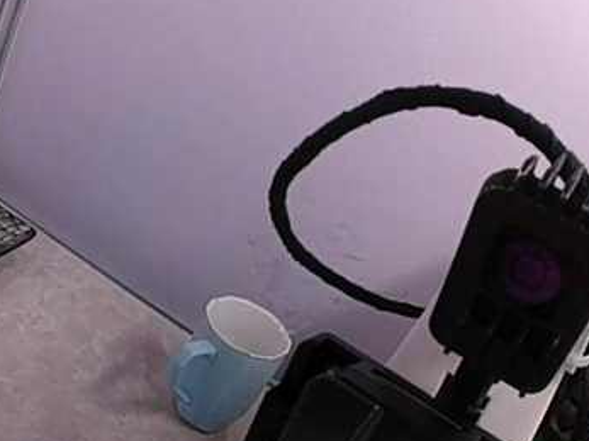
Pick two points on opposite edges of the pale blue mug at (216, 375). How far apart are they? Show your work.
True size: about 12.8 cm
Opposite edges: (186, 421), (262, 307)
Apparent size = sqrt((262 - 186)^2 + (421 - 307)^2) = 137 px
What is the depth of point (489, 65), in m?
0.543
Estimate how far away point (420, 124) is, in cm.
59.2
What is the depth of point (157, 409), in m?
0.555
